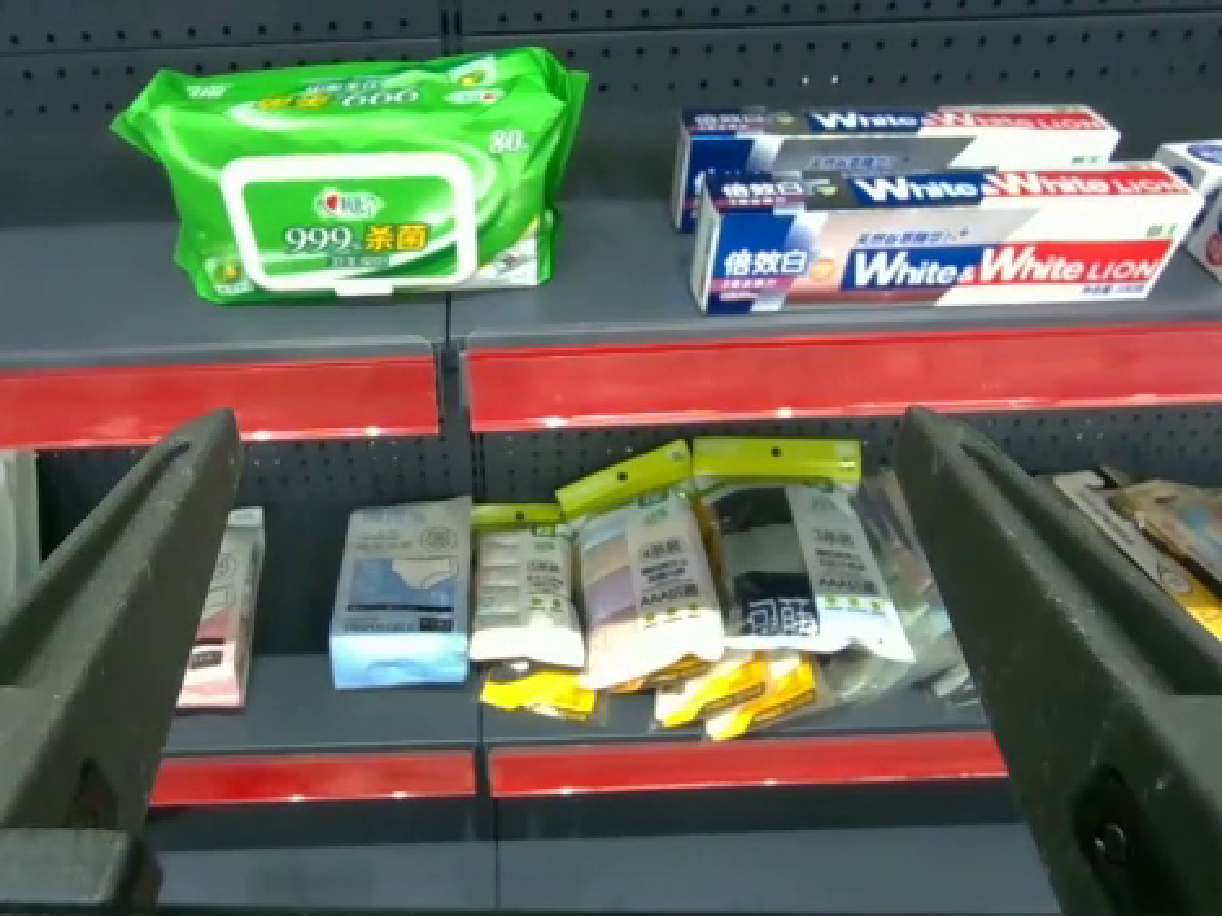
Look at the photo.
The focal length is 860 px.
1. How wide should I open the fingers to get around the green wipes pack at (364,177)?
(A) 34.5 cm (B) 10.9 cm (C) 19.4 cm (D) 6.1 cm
(B) 10.9 cm
